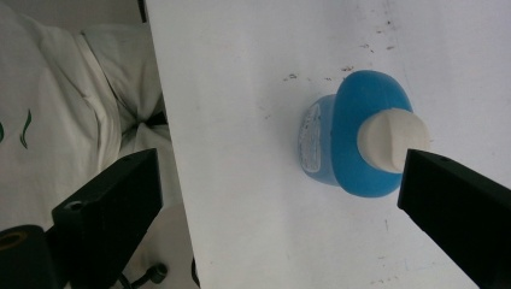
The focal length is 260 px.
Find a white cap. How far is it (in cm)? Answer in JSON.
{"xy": [393, 131], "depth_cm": 12.5}
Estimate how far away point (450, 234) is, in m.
0.08
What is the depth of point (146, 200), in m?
0.09
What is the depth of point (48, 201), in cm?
38.2
